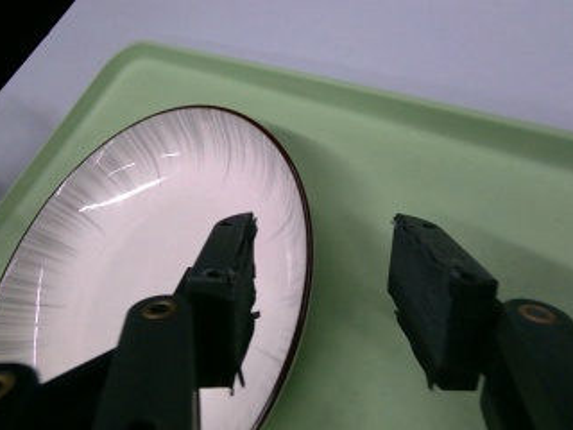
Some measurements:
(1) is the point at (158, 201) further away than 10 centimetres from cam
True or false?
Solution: True
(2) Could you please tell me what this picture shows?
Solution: The picture shows a glossy white plate with a dark brown rim on a light green tray, with two black gripper fingers in the foreground.
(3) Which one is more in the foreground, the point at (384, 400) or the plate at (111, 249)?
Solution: The point at (384, 400)
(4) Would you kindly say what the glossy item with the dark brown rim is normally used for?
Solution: It is normally used for serving or eating food.
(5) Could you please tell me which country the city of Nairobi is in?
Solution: Nairobi is in Kenya.
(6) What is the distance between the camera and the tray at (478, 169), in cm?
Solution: 14.3 centimetres
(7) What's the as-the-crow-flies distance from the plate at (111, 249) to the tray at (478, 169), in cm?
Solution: 18.7 centimetres
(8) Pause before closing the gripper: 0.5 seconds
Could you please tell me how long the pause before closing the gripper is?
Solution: 0.5 seconds
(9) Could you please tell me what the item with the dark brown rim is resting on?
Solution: It is resting on a light green tray.
